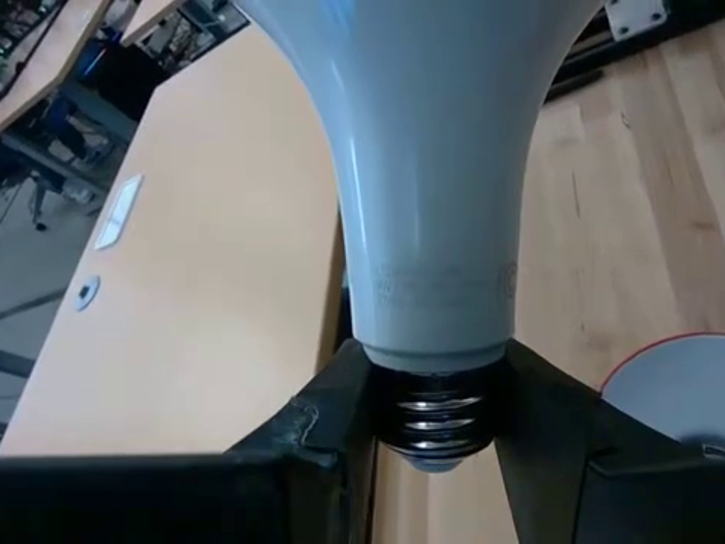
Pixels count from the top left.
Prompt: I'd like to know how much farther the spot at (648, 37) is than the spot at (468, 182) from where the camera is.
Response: Relative to the camera, the spot at (648, 37) is deeper than the spot at (468, 182) by 41.9 cm.

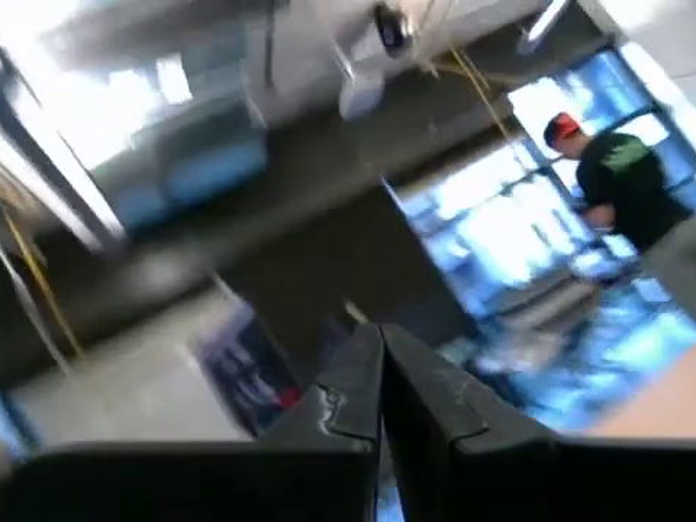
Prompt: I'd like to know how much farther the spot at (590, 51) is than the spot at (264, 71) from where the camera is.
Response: Relative to the camera, the spot at (590, 51) is deeper than the spot at (264, 71) by 69.8 cm.

